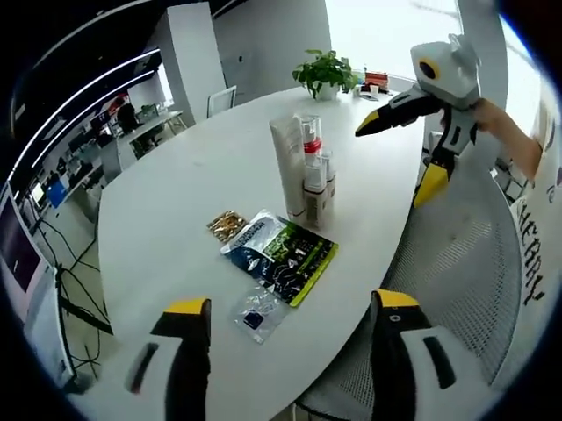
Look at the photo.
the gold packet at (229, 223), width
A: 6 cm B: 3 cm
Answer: A: 6 cm
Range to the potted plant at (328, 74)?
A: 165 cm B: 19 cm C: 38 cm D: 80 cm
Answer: D: 80 cm
